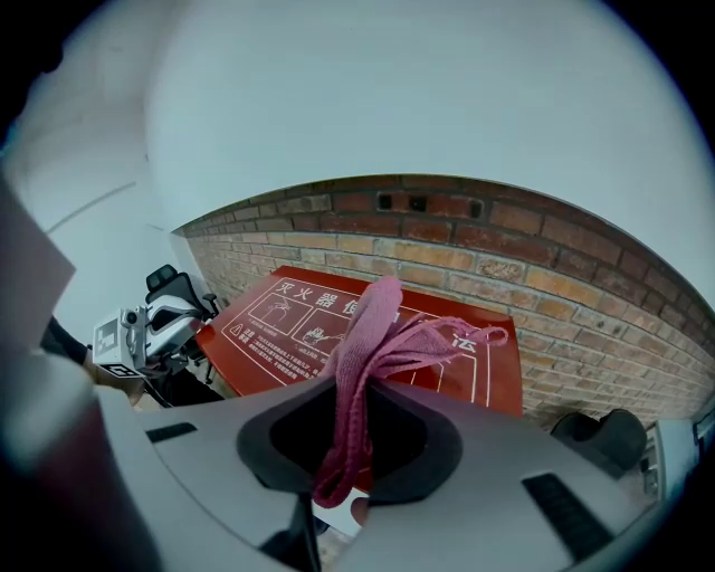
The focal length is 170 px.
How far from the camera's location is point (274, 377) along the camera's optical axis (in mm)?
135

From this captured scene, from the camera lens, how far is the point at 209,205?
1.619 feet

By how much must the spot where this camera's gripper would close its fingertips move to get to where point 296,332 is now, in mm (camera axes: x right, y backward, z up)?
(-54, -68, 13)

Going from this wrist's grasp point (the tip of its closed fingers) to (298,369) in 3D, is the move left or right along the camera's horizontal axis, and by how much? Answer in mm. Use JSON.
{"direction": "left", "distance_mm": 41}

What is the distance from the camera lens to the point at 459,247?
333 millimetres

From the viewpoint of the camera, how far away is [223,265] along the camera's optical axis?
1091mm

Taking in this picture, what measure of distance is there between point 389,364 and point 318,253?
505 mm

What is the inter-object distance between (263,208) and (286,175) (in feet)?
1.219

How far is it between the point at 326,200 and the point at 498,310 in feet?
1.780

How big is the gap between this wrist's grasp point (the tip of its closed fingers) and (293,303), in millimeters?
134

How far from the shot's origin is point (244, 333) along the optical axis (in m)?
0.181

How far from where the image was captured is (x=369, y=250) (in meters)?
0.457

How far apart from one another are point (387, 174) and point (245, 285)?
1159mm

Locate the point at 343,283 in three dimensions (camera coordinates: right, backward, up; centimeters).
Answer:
(-1.3, -23.0, 1.6)

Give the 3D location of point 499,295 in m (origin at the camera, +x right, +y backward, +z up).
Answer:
(0.355, -0.332, -0.001)

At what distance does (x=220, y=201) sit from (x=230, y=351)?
570mm

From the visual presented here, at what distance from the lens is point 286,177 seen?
0.286 m

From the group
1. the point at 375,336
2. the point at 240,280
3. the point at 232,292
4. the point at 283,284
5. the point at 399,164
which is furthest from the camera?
the point at 232,292

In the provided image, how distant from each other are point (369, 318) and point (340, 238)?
0.418 meters

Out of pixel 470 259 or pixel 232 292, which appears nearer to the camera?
pixel 470 259

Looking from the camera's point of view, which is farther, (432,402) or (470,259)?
(470,259)

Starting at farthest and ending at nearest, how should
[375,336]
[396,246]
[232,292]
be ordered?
1. [232,292]
2. [396,246]
3. [375,336]

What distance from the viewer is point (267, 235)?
2.100 ft

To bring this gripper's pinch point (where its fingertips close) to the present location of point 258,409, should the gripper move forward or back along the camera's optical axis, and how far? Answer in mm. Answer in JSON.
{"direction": "back", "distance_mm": 49}

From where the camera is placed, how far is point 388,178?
327 mm

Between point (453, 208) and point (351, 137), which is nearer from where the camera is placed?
point (351, 137)

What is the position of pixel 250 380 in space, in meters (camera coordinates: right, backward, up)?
(-0.095, -0.133, -0.079)
